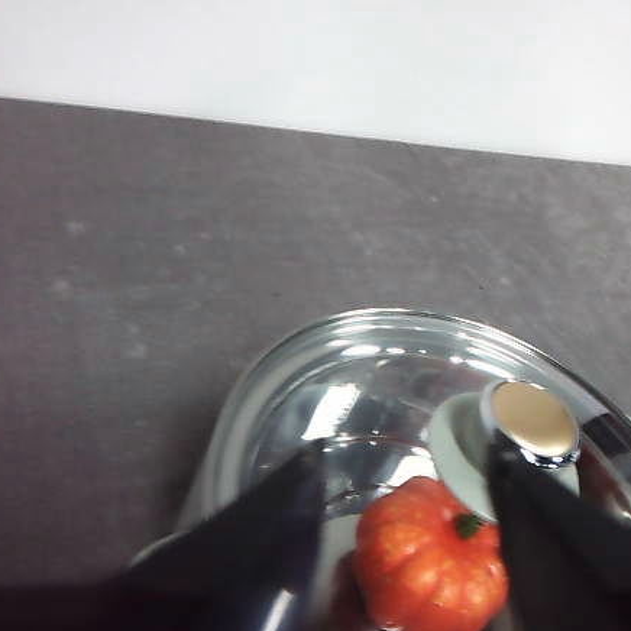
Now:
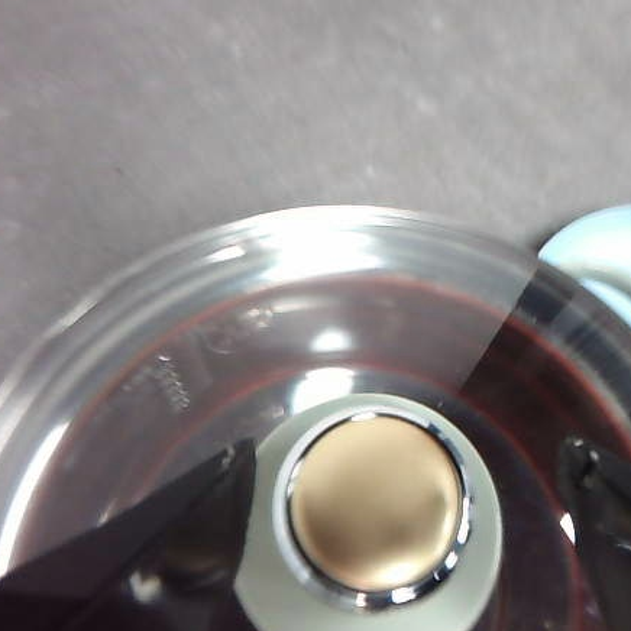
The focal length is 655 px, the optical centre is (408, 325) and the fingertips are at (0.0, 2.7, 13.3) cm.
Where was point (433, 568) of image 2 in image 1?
[569, 453]
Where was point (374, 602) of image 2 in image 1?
[542, 458]
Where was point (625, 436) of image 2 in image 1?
[619, 486]
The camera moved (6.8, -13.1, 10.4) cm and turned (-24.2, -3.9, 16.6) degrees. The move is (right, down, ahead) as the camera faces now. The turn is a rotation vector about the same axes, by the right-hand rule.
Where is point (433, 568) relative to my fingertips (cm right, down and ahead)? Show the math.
In image 1: (569, 453)
Lens distortion: small
With the camera's turn undone = (569, 453) rotated by (24.2, 3.9, -16.6) degrees = (612, 114)
Parallax in y = 114 − 568 = -454 px
Pixels from centre = 114 − 325 = -211 px
Depth = (focal length × move down − pixels from centre × move ahead) ÷ parallax = (655 × (-13.1) − (-211) × 10.4) ÷ (-454) = (-8580.5 − (-2194.4)) ÷ (-454) = -6386.1 ÷ (-454) = 14.1 cm
Right of the camera = (x − centre x) × depth ÷ focal length = (433 − 408) × 14.1 ÷ 655 = 0.5 cm
Down from the camera = (y − centre y) × depth ÷ focal length = (568 − 325) × 14.1 ÷ 655 = 5.2 cm
Offset = (right, down, depth) − fingertips = (0.5, 5.2, 14.1) − (0.0, 2.7, 13.3) = (0.5, 2.5, 0.8) cm
Would the fingertips close on that exact spot? no
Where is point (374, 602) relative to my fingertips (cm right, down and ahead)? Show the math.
In image 1: (542, 458)
Lens distortion: small
With the camera's turn undone = (542, 458) rotated by (24.2, 3.9, -16.6) degrees = (585, 128)
Parallax in y = 128 − 602 = -474 px
Pixels from centre = 128 − 325 = -197 px
Depth = (focal length × move down − pixels from centre × move ahead) ÷ parallax = (655 × (-13.1) − (-197) × 10.4) ÷ (-474) = (-8580.5 − (-2048.8)) ÷ (-474) = -6531.7 ÷ (-474) = 13.8 cm
Right of the camera = (x − centre x) × depth ÷ focal length = (374 − 408) × 13.8 ÷ 655 = -0.7 cm
Down from the camera = (y − centre y) × depth ÷ focal length = (602 − 325) × 13.8 ÷ 655 = 5.8 cm
Offset = (right, down, depth) − fingertips = (-0.7, 5.8, 13.8) − (0.0, 2.7, 13.3) = (-0.7, 3.1, 0.5) cm
Would the fingertips close on that exact spot? no
